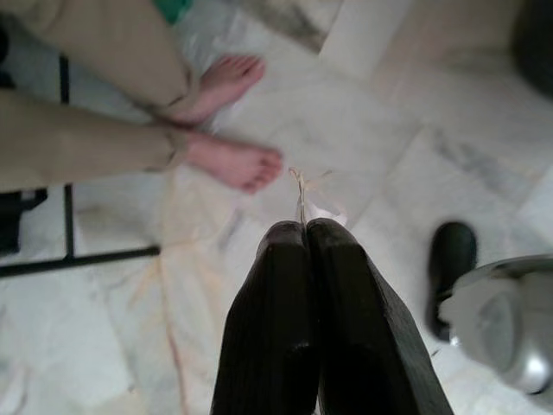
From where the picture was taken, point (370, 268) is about 6.9 centimeters away.
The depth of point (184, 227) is 70.2 centimeters.
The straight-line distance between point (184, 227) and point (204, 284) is 11.8 centimeters.
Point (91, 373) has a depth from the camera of 78.7 centimeters.
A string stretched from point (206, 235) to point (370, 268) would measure 63.7 centimeters.
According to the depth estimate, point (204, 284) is 68.6 centimeters from the camera.
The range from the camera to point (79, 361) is 79.7 centimeters.
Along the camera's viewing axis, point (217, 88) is 62.6 centimeters out.
